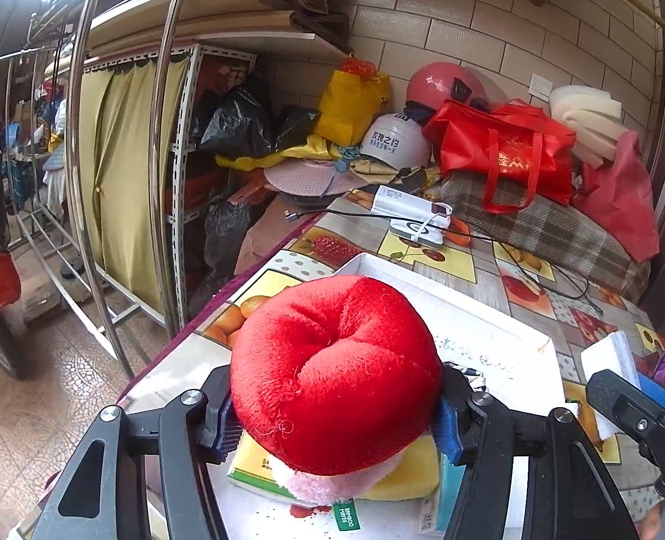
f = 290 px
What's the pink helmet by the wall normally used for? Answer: It's worn to protect the head while riding.
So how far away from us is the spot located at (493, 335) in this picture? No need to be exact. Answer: 285 millimeters
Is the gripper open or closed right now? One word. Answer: Open
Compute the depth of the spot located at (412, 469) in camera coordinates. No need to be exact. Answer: 138 millimeters
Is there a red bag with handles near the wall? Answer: Yes, there's a red bag with handles near the wall.
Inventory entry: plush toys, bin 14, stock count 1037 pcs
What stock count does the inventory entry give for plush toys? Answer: The stock count is 1037 pcs.
